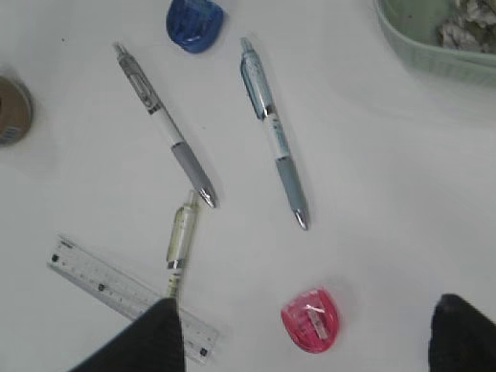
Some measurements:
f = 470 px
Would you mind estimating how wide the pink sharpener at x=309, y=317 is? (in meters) 0.038
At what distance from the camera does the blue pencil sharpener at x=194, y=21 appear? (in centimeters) 35.0
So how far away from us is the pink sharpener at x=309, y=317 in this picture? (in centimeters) 33.9
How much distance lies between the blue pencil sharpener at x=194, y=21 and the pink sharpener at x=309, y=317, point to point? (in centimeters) 23.4
